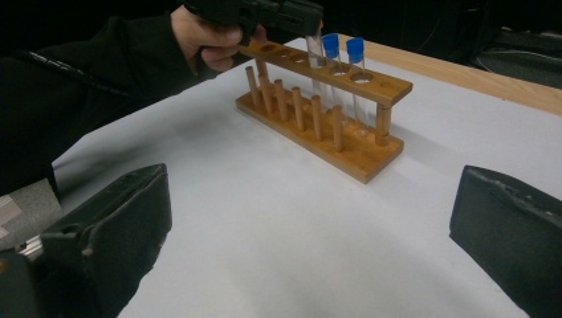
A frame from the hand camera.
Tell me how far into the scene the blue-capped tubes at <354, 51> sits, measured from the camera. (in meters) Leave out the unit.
0.269
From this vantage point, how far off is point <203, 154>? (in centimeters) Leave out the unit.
37.7
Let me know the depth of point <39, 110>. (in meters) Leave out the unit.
0.282
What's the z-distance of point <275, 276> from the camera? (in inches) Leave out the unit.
9.4
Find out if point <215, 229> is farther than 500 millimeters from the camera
nope
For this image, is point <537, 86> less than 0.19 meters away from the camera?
nope
